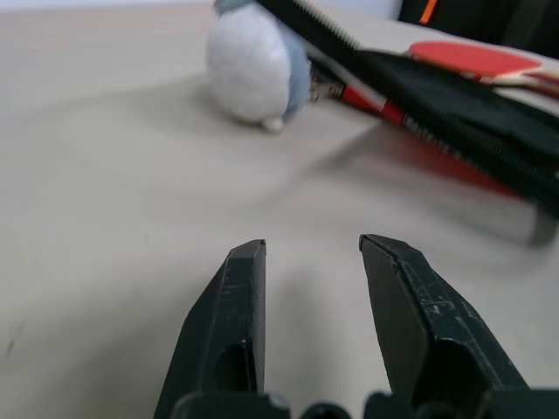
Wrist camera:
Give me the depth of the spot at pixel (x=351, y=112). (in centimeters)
It's roughly 26.3 centimeters from the lens.

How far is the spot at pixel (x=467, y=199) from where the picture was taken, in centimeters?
19.2 centimeters.

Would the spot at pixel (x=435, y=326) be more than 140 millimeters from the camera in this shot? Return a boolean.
false

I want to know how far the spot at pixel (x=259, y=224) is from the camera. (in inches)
I'd estimate 6.2 inches.

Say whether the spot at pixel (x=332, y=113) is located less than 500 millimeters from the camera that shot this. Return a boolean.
true

